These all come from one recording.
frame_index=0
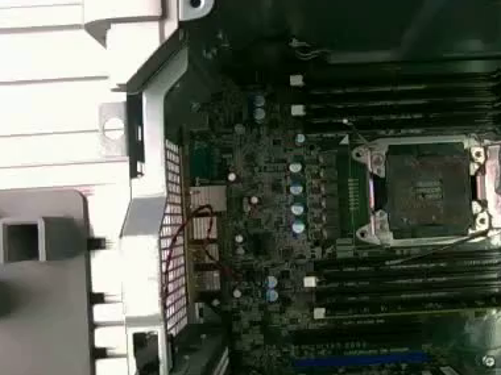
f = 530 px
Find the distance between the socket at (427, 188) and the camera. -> 35.2 cm
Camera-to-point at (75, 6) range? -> 40.4 cm
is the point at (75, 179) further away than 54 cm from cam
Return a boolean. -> False
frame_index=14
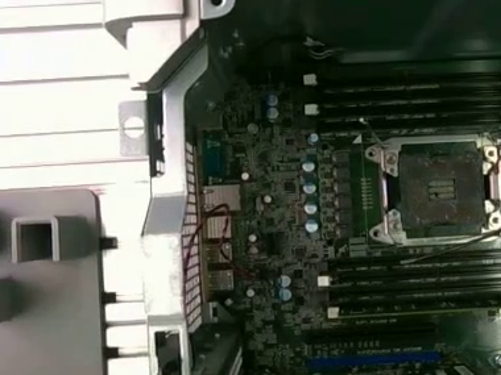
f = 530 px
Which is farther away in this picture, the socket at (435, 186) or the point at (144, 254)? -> The socket at (435, 186)
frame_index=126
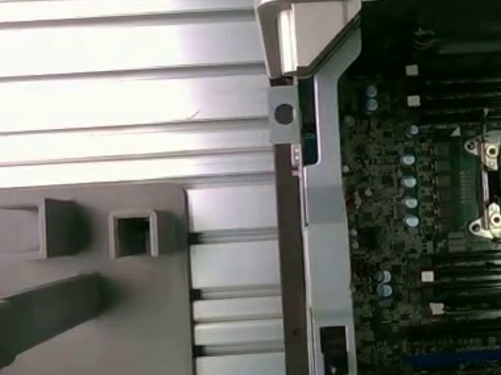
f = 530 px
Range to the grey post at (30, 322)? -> 27.5 cm
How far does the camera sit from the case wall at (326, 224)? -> 19.9 cm
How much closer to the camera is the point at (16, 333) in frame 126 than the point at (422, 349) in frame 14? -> 9.2 cm
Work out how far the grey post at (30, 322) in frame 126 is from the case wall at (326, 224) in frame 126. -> 16.9 cm
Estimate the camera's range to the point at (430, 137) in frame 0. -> 35.4 cm
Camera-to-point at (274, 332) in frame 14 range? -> 35.7 cm
